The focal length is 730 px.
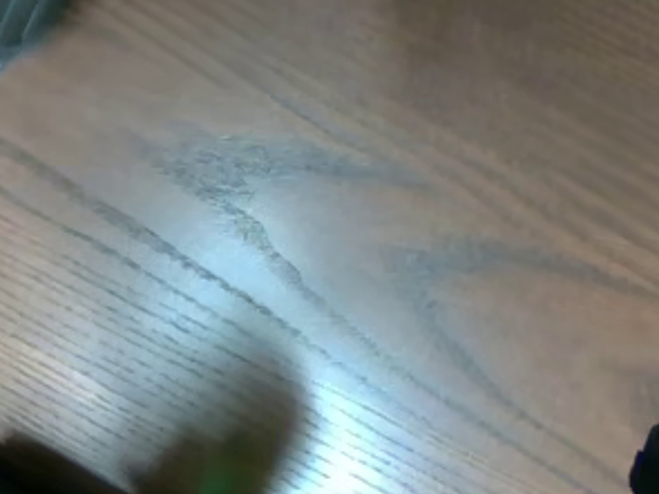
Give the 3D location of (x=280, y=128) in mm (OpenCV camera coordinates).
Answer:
(-21, -50, 304)

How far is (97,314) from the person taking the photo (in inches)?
12.87

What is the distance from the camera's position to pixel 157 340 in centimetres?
32.8

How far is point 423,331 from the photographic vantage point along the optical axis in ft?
1.05

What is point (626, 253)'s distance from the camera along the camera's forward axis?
309 millimetres

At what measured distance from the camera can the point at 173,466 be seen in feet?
1.12

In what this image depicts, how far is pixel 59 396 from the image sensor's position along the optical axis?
1.105 feet

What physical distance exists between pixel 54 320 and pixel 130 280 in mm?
42

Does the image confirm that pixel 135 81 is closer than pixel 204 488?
Yes

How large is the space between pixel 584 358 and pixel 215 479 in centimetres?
17.4

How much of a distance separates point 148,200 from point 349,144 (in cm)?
9.1

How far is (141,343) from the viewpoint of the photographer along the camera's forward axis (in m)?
0.33

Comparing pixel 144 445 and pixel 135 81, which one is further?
pixel 144 445

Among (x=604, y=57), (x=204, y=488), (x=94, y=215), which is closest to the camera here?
(x=604, y=57)

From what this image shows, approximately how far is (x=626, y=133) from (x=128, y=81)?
0.21m

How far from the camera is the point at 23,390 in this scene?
337 millimetres

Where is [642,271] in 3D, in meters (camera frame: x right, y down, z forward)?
(0.128, 0.010, 0.310)

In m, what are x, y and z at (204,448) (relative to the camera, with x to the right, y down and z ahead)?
(-0.059, 0.093, 0.338)

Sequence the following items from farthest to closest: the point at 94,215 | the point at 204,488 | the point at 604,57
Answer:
the point at 204,488, the point at 94,215, the point at 604,57

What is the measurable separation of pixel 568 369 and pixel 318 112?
153 millimetres

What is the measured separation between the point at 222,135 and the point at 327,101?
0.05m

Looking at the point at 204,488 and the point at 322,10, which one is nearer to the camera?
the point at 322,10

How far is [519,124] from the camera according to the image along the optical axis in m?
0.30
